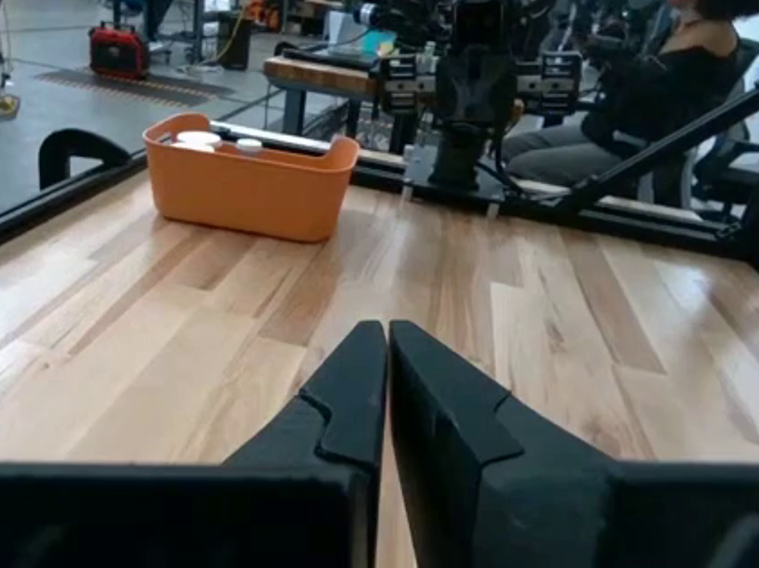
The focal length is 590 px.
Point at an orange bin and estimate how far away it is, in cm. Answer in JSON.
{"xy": [271, 192], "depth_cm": 53.3}
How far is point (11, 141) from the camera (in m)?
3.205
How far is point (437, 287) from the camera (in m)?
0.515
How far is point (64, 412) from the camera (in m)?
0.317
